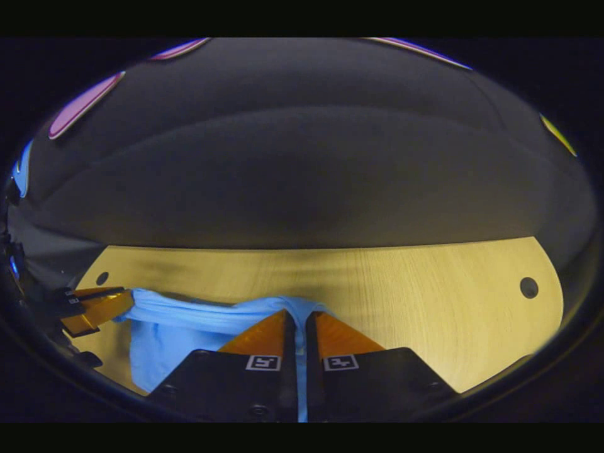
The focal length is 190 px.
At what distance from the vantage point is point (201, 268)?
0.318 metres

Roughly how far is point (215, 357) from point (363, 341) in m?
0.082

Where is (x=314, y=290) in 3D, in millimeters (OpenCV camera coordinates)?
(18, 103, 258)

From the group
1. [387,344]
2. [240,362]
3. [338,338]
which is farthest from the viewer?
[387,344]

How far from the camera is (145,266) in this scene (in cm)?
33.8

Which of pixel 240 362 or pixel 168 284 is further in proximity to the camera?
pixel 168 284

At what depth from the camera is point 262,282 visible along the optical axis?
0.916 ft

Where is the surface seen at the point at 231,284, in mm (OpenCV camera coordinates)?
(-114, 104, 282)

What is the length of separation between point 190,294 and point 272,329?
0.822 feet

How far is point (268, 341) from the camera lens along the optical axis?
0.289 feet

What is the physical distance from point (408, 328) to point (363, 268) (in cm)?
12.8

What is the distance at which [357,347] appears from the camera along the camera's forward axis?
8.0 cm

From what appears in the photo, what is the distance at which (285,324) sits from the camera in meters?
0.111

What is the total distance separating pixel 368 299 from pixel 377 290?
0.020 metres

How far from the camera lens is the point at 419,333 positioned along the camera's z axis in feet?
0.563

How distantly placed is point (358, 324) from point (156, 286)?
1.288 ft

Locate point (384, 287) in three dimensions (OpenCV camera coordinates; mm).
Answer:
(120, 97, 241)

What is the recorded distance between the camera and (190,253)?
1.168 ft

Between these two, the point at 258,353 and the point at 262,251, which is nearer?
the point at 258,353

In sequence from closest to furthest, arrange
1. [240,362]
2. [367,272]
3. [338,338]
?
[240,362], [338,338], [367,272]

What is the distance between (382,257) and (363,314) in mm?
116

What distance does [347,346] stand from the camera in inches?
3.22

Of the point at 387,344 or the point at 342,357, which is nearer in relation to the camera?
the point at 342,357
